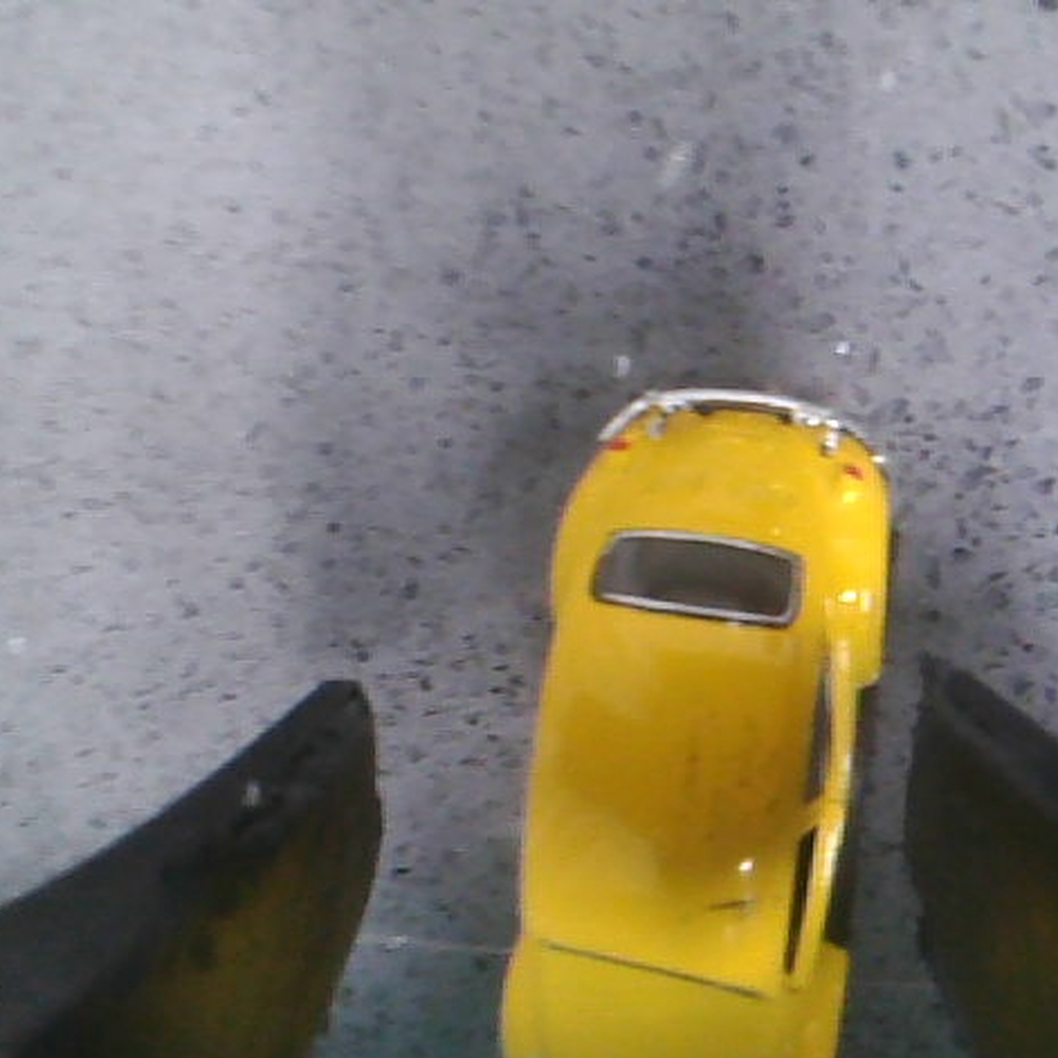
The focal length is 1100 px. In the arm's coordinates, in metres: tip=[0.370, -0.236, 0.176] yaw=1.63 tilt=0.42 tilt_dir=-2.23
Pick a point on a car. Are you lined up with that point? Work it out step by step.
Car: pixel (724, 537)
Where the gripper would land: (666, 764)
Offset right in the picture ≈ 0.004 m
Offset up in the picture ≈ 0.026 m
Picture right, in the arm's axes = (cos(yaw), sin(yaw)) = (cos(1.63), sin(1.63)) = (-0.059, 0.998)
Picture up, in the arm's axes = (-sin(yaw), cos(yaw)) = (-0.998, -0.059)
Move = offset right * picture right + offset up * picture up = 0.004 * (-0.059, 0.998) + 0.026 * (-0.998, -0.059) = (-0.026, 0.002) m
New position = tip + move = (0.370, -0.236) + (-0.026, 0.002) = (0.344, -0.234) m
Length of the move = sqrt((-0.026)^2 + 0.002^2) = 0.026 m
Lined up (within 0.02 m)? 0.026 >= 0.02, so no
